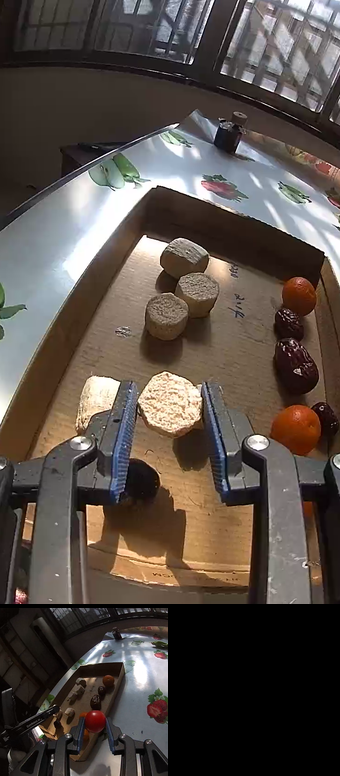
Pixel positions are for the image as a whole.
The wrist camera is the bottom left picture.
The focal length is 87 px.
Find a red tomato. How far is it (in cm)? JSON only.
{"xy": [95, 721], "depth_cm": 10.7}
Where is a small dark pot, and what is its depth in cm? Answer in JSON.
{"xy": [117, 633], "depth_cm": 48.2}
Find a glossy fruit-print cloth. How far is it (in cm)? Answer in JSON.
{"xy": [157, 710], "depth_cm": 15.5}
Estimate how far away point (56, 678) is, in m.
1.439
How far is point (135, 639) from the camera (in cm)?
42.3
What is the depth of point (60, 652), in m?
1.607
